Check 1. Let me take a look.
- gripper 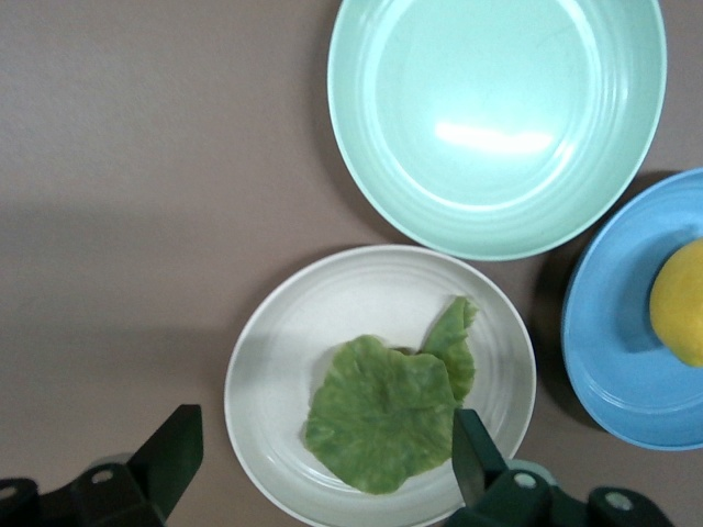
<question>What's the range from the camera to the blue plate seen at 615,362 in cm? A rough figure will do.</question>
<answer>31</answer>
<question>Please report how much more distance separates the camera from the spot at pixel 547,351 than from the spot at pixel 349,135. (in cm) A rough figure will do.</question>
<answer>7</answer>
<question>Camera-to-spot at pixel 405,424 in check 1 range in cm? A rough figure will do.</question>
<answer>29</answer>
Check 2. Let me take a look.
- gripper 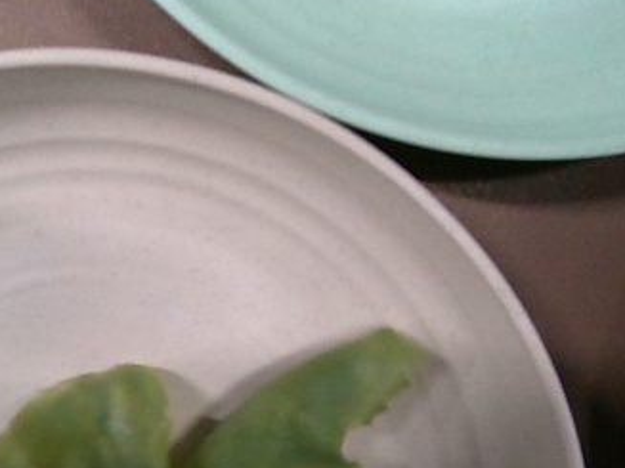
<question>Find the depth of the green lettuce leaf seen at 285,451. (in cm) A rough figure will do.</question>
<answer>14</answer>
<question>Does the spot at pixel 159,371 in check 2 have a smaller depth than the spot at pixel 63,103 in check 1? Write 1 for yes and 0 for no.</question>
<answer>1</answer>
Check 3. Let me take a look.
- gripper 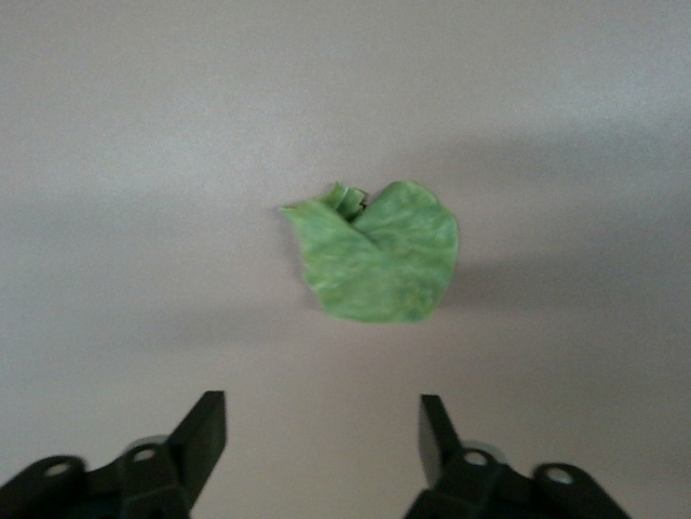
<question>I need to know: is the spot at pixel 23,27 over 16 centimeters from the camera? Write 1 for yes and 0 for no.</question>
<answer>1</answer>
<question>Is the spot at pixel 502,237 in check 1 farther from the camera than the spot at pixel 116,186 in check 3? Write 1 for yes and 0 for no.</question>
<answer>0</answer>
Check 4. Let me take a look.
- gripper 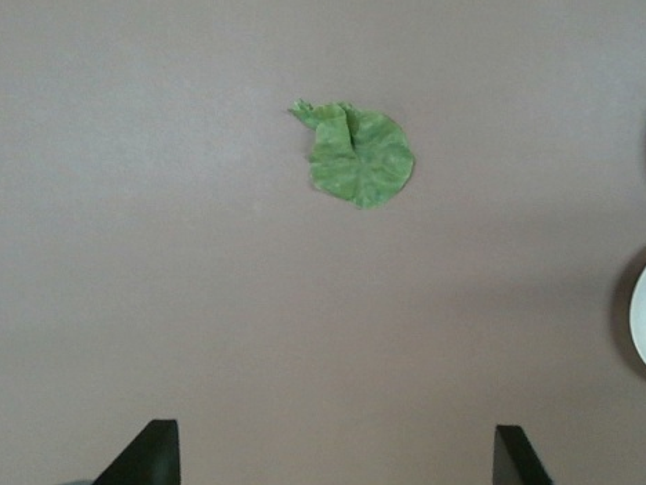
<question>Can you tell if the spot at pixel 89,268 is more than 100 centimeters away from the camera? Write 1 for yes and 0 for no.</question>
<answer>0</answer>
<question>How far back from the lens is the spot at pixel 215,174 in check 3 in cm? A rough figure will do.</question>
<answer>30</answer>
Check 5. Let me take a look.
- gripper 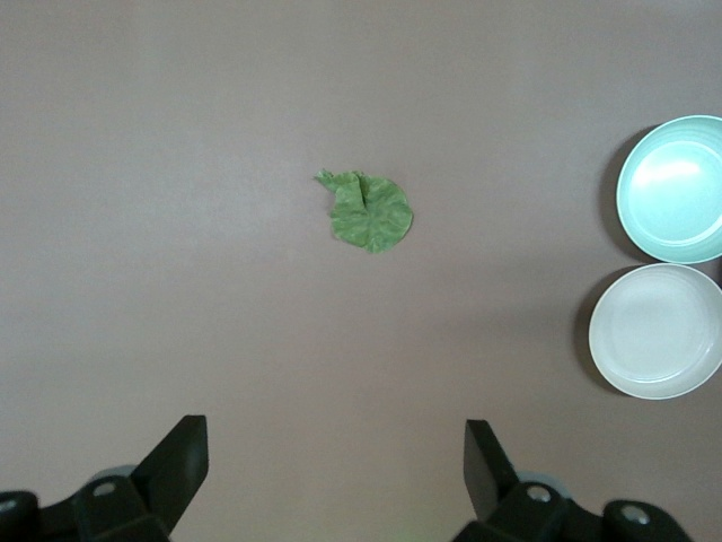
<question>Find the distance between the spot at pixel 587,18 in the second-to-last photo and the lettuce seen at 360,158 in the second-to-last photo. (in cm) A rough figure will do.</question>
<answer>29</answer>
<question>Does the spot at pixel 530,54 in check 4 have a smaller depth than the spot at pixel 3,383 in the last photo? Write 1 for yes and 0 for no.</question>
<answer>1</answer>
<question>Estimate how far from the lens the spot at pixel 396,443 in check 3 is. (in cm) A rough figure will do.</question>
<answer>34</answer>
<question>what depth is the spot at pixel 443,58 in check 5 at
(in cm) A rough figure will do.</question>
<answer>60</answer>
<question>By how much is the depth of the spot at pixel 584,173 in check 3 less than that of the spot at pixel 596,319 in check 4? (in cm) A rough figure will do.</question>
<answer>33</answer>
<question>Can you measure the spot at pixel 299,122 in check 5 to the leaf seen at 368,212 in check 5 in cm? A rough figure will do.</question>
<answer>16</answer>
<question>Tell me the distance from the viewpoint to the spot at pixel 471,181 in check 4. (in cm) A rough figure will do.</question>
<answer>60</answer>
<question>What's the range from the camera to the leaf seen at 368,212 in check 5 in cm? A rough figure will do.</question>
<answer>62</answer>
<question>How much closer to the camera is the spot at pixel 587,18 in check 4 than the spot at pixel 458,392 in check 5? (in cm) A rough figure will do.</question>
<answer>10</answer>
